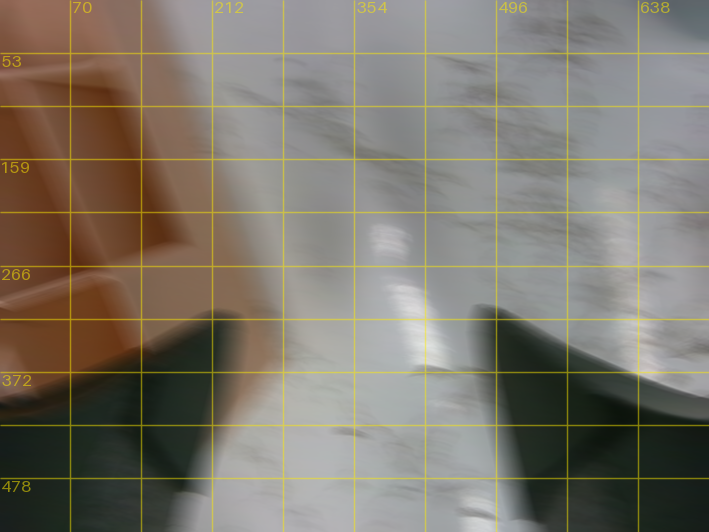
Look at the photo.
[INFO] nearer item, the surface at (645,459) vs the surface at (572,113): The surface at (645,459)
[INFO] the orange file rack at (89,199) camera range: 18.3 cm
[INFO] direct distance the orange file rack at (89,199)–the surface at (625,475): 20.4 cm
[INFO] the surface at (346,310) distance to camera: 23.1 cm
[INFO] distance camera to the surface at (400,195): 21.0 cm
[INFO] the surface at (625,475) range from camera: 6.9 cm
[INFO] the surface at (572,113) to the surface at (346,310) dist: 14.1 cm
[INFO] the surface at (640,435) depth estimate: 6.5 cm
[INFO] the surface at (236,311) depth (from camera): 21.6 cm
